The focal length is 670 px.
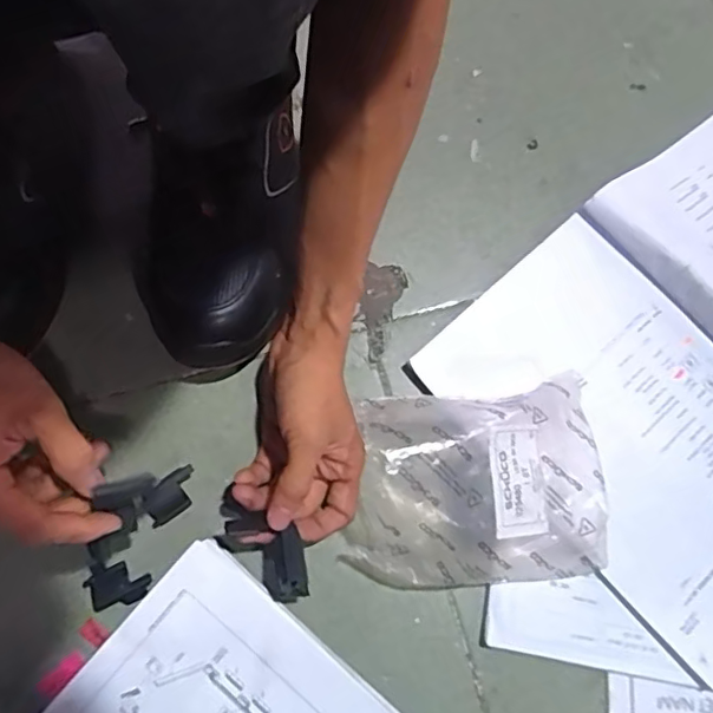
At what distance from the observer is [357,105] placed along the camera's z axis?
0.358m

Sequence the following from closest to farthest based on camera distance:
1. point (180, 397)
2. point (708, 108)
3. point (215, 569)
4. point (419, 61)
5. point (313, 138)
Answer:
1. point (419, 61)
2. point (313, 138)
3. point (215, 569)
4. point (180, 397)
5. point (708, 108)

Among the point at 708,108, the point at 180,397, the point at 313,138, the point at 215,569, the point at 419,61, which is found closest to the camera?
the point at 419,61

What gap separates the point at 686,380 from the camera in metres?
0.482

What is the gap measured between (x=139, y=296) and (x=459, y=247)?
248mm

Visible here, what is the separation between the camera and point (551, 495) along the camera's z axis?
41.4 centimetres

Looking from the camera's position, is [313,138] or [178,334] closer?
[313,138]

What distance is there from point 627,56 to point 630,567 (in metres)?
0.425

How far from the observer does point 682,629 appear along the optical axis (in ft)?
1.416

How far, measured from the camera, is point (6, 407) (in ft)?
1.133

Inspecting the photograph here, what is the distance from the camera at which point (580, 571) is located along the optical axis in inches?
17.28

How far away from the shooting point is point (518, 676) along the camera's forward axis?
430 mm

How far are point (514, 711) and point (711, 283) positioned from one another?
1.070 feet

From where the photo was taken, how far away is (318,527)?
43.6 cm

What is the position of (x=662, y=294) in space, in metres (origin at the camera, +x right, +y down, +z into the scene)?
(0.228, -0.046, 0.498)

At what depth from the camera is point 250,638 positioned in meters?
0.418

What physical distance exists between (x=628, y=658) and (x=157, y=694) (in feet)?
0.979

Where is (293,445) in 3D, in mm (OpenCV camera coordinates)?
(-39, 55, 410)

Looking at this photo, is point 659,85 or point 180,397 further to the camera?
point 659,85

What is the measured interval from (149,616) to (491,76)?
493 millimetres

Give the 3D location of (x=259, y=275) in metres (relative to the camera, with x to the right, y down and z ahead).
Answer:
(-0.065, -0.054, 0.449)

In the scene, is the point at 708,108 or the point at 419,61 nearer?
the point at 419,61

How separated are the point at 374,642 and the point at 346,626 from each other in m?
0.021
